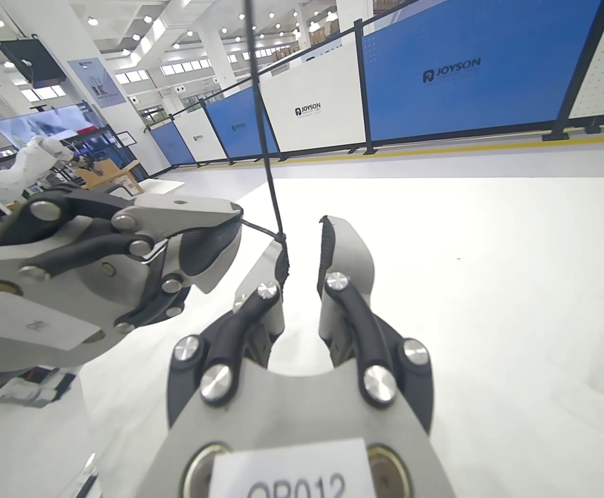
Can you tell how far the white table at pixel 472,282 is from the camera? 23.2 cm or so.
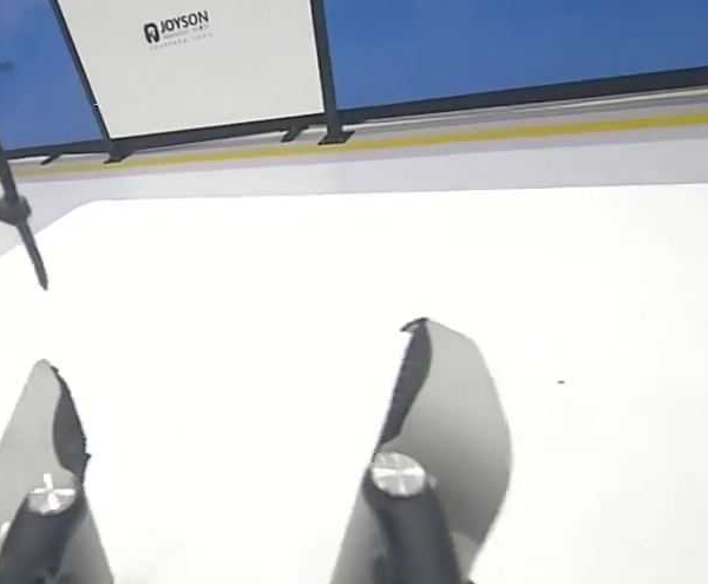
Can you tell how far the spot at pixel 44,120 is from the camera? 305.5 cm or so.
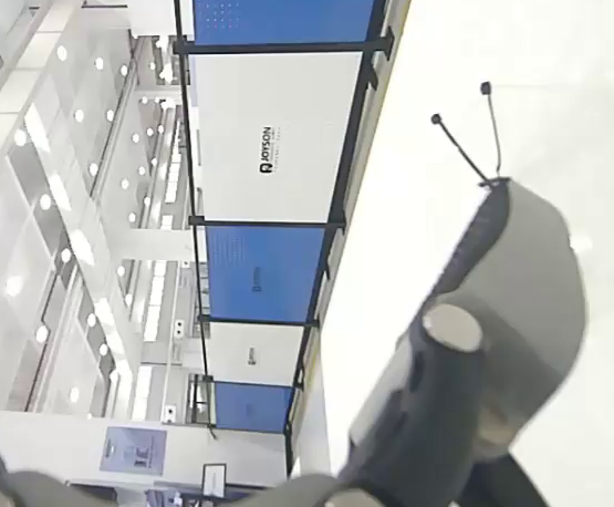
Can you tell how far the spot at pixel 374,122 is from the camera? 284.2 cm or so.
